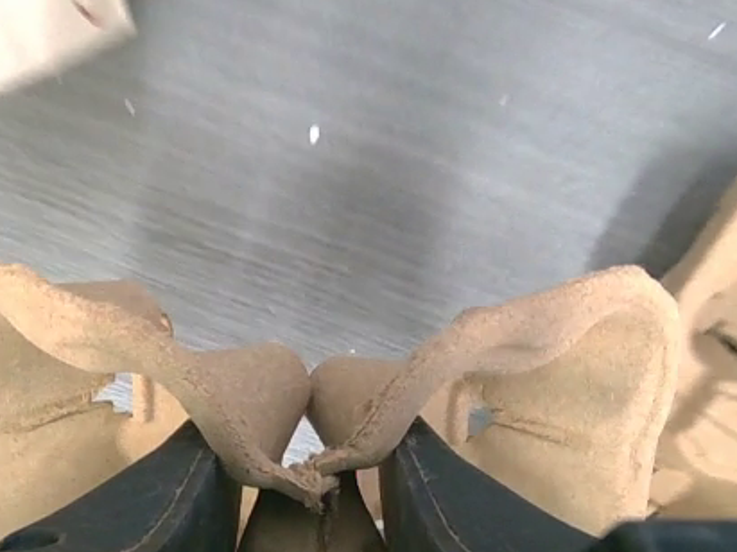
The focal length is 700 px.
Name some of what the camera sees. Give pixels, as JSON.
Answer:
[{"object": "cup carrier", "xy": [537, 353]}]

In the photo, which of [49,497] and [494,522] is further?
[49,497]

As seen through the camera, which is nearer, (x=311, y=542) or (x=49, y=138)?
(x=311, y=542)

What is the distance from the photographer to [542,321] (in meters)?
0.134

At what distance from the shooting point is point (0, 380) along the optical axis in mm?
150

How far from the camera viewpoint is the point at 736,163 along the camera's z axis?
0.315m

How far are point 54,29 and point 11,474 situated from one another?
0.216 metres

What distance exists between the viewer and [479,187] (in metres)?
0.312

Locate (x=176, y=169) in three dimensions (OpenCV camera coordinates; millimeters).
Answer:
(-84, -46, 306)

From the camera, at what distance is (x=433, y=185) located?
12.25 inches

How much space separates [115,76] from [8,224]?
0.269 feet

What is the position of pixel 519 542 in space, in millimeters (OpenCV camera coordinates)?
(16, 28, 74)

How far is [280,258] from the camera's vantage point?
312mm

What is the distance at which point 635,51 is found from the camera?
12.14 inches

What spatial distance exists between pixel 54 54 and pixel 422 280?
186mm

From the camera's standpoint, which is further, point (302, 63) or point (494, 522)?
point (302, 63)

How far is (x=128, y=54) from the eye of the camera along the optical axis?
301mm

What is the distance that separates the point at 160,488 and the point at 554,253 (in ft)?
0.833
